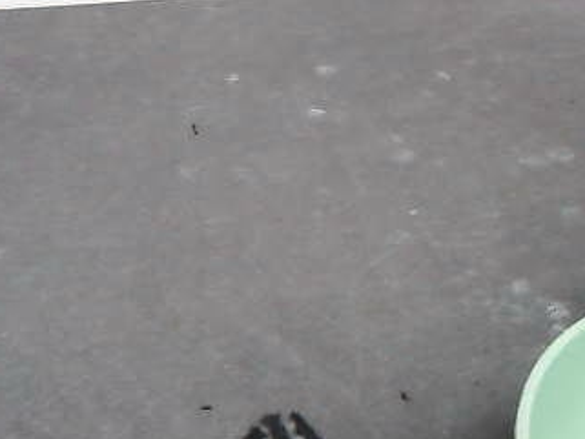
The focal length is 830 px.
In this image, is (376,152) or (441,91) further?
(441,91)

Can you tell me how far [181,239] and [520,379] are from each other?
0.181m

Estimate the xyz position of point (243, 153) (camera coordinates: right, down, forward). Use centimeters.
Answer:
(-2.9, -3.9, 49.5)

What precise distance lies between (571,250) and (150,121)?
0.278m

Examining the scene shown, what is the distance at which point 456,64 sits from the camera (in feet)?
1.964

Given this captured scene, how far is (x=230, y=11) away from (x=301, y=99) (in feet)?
0.659

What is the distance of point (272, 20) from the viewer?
0.700 meters

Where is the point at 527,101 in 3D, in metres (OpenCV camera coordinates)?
(0.151, -0.076, 0.540)

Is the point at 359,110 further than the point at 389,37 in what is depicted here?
No

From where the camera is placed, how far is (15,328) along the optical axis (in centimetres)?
35.7

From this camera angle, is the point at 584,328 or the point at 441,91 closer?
the point at 584,328

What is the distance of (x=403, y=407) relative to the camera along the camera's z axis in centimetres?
30.7

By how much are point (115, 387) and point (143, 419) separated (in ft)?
0.074

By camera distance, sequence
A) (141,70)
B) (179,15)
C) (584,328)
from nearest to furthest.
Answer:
1. (584,328)
2. (141,70)
3. (179,15)

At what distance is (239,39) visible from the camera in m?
0.668

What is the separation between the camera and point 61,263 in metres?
0.400

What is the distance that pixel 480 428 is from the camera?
296mm

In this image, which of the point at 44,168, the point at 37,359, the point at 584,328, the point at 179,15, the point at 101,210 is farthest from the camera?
the point at 179,15

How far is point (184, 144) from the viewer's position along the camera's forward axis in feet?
1.665

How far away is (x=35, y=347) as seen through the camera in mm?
345

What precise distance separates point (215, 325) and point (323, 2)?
1.489 ft

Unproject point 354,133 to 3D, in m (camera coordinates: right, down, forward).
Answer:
(0.038, -0.052, 0.511)

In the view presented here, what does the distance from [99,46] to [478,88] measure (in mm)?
299
